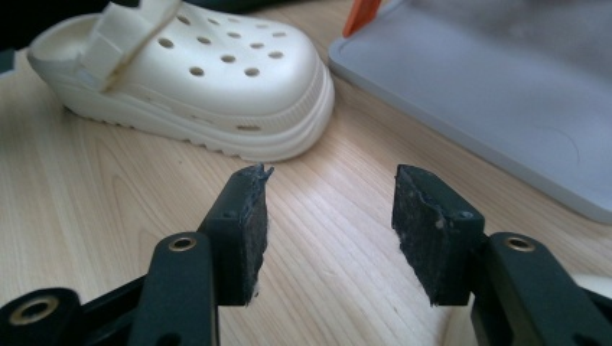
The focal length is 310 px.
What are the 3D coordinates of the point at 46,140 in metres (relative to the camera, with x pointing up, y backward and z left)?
(0.029, -0.273, 0.227)

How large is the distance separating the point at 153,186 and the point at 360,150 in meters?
0.154

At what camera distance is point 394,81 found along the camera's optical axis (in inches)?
9.75

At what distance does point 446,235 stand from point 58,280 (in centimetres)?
23.6

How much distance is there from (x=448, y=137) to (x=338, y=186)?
0.285 ft

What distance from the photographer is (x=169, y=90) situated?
8.01 inches

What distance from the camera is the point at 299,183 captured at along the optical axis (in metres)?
0.215

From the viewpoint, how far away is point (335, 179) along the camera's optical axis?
21.4 centimetres

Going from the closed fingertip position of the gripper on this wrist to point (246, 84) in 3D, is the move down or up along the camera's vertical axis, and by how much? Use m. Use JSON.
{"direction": "up", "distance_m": 0.061}

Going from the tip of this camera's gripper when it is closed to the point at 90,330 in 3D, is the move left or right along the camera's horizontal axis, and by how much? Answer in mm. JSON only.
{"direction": "left", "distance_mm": 52}

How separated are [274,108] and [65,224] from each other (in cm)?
17.4

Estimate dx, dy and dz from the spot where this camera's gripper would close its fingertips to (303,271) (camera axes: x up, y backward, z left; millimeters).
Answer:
(-49, -70, 9)

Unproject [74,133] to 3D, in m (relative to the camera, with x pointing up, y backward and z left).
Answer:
(0.036, -0.274, 0.203)

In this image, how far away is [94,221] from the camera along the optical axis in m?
0.221

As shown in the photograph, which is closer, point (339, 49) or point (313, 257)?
point (313, 257)

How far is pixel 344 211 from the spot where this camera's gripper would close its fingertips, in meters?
0.091

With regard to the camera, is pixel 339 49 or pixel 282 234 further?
pixel 339 49

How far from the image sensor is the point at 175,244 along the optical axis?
0.071m

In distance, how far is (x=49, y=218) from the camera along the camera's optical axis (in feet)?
0.747

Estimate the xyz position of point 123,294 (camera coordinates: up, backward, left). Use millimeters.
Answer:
(-26, -67, 39)

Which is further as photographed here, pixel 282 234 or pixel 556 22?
pixel 556 22

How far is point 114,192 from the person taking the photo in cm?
23.2

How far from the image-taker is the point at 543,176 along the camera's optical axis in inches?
7.35

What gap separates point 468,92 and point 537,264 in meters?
0.199

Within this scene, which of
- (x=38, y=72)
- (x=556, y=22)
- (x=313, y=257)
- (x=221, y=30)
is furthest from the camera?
(x=556, y=22)

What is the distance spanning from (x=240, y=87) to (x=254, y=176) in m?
0.106

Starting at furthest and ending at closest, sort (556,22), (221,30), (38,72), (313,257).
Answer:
(556,22) > (38,72) > (221,30) > (313,257)
